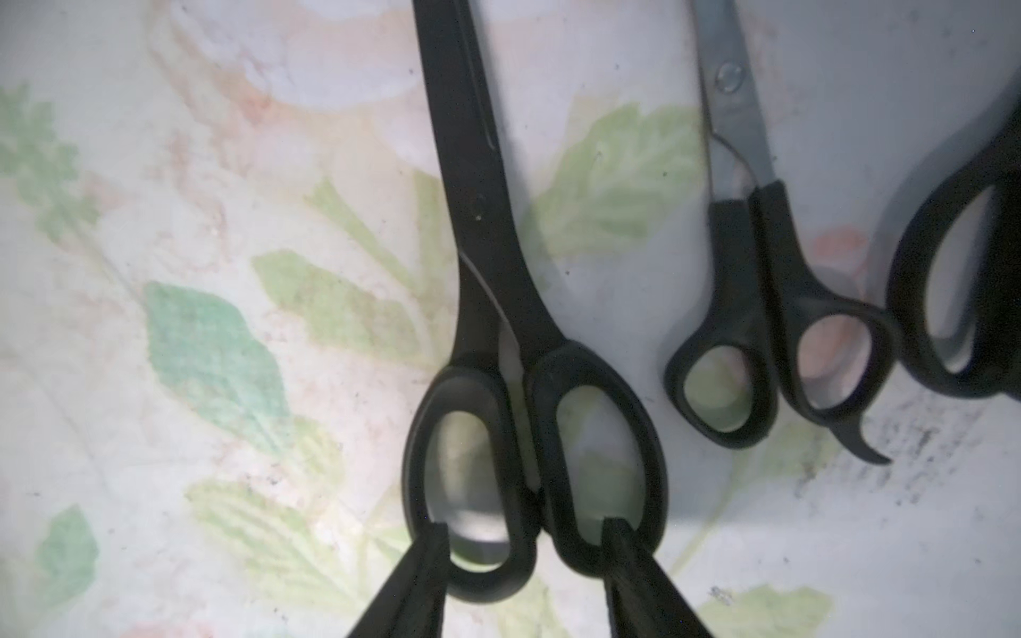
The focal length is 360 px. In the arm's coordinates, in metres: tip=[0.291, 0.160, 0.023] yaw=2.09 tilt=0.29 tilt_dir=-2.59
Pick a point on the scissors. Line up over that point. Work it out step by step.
Scissors: at (561, 366)
Where the gripper would land: (515, 532)
Error right in the image ≈ 0.012 m
Error up in the image ≈ 0.041 m
Image right, in the arm's axes = (cos(yaw), sin(yaw)) = (cos(2.09), sin(2.09)) = (-0.496, 0.868)
Image up, in the arm's axes = (-sin(yaw), cos(yaw)) = (-0.868, -0.496)
Move = error right × image right + error up × image up = 0.012 × (-0.496, 0.868) + 0.041 × (-0.868, -0.496) = (-0.042, -0.010) m
New position = tip + move = (0.291, 0.160) + (-0.042, -0.010) = (0.249, 0.150) m
Distance to move = √((-0.042)² + (-0.010)²) = 0.043 m
Already lined up (within 0.02 m)? 0.043 ≥ 0.02, so no
